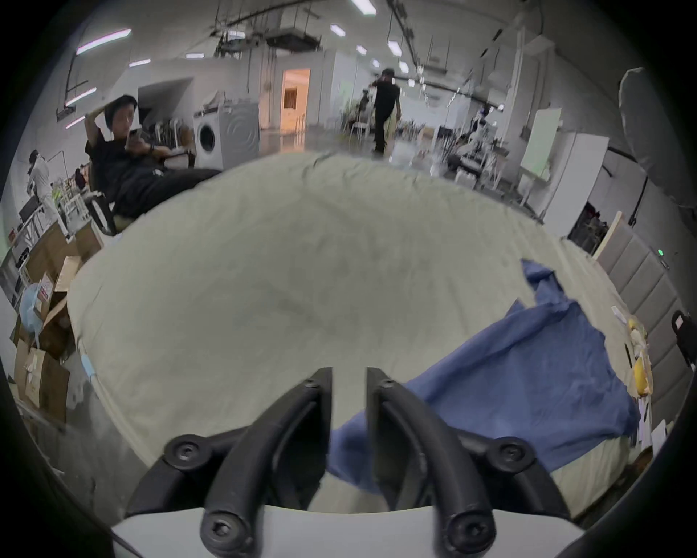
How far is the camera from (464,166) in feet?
9.88

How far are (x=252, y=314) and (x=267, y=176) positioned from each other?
1.724ft

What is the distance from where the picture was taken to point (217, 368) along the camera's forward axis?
17.2cm

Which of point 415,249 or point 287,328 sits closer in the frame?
point 287,328

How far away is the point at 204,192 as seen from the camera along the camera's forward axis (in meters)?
0.47

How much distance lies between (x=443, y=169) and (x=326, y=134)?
3427 millimetres

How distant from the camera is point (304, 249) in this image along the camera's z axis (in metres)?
0.32

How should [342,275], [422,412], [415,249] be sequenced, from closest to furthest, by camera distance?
[422,412]
[342,275]
[415,249]

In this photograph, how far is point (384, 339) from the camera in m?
0.22

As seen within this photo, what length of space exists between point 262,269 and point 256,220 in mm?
147

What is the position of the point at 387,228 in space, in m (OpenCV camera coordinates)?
(0.076, -0.101, 0.395)

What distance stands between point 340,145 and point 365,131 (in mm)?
1272

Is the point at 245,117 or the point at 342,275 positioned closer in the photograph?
the point at 342,275

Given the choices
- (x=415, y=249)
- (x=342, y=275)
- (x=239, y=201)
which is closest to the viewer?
(x=342, y=275)

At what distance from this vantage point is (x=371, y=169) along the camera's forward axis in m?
0.72

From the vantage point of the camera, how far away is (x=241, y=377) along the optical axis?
172 millimetres

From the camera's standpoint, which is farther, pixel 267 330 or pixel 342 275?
pixel 342 275

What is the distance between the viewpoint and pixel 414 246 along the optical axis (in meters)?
0.36

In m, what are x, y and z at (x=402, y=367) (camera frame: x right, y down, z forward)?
(0.057, 0.092, 0.202)

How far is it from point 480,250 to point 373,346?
0.34m

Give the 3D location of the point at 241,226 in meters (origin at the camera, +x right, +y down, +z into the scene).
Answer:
(-0.203, -0.100, 0.350)

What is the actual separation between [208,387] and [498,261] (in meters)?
0.54

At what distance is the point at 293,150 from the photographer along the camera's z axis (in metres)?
0.88
